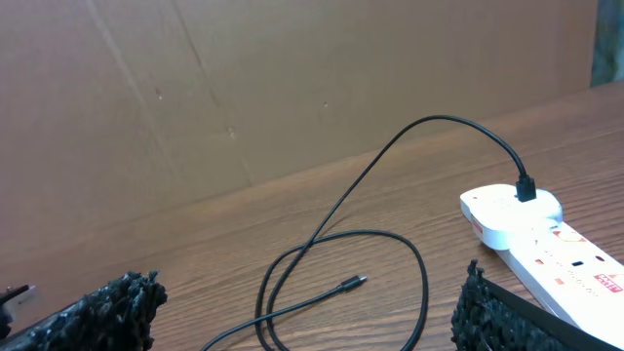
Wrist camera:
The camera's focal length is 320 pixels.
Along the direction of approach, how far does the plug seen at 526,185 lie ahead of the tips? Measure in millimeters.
about 176 mm
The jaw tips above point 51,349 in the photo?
yes
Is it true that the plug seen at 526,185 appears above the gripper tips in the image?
yes
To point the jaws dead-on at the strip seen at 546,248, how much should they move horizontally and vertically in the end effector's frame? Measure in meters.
right: 0.203 m, down: 0.099 m
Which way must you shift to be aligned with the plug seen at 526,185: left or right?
right
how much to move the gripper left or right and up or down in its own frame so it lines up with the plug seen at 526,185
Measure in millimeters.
right: 190 mm, down: 53 mm
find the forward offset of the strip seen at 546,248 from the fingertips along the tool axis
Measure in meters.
about 0.148 m
